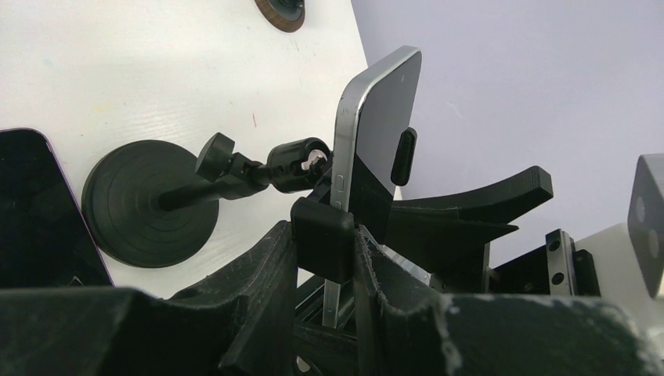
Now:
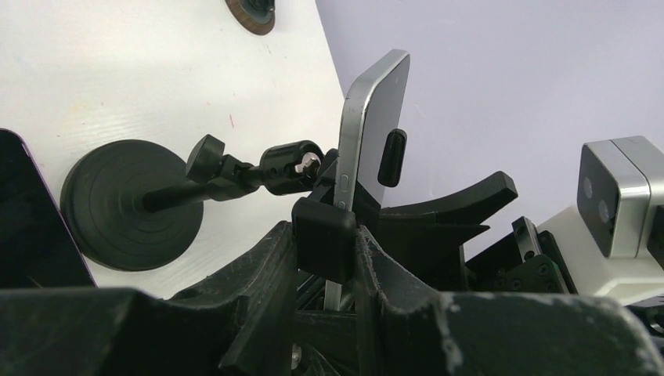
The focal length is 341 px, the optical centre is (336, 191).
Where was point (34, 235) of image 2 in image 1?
[54, 231]
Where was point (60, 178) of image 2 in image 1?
[82, 177]
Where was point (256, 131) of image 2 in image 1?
[280, 130]
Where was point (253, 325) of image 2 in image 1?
on the gripper
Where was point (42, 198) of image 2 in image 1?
[64, 196]
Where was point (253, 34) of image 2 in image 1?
[281, 31]
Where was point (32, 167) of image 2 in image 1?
[55, 165]
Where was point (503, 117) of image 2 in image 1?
[547, 119]
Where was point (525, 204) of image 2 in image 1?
[568, 215]
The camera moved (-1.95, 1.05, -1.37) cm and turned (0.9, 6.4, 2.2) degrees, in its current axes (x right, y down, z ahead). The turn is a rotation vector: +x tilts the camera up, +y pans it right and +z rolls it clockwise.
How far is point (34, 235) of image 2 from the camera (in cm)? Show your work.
Match in image 1: (54, 231)
Lens distortion: small
With the camera's turn undone = (54, 231) rotated by (-0.9, -6.4, -2.2) degrees = (-16, 254)
Disparity in x = -16 - 34 = -50 px
Pixels from centre = -16 - 336 = -352 px
Depth = (focal length * move right - pixels from centre * move ahead) / disparity = (341 * (-1.95) - (-352) * (-1.37)) / (-50) = (-664.95 - 482.24) / (-50) = -1147.19 / (-50) = 22.9 cm
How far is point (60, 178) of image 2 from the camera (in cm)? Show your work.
Match in image 1: (82, 177)
Lens distortion: small
With the camera's turn undone = (82, 177) rotated by (-0.9, -6.4, -2.2) degrees = (17, 193)
Disparity in x = 17 - 60 = -43 px
Pixels from centre = 17 - 336 = -319 px
Depth = (focal length * move right - pixels from centre * move ahead) / disparity = (341 * (-1.95) - (-319) * (-1.37)) / (-43) = (-664.95 - 437.03) / (-43) = -1101.98 / (-43) = 25.6 cm
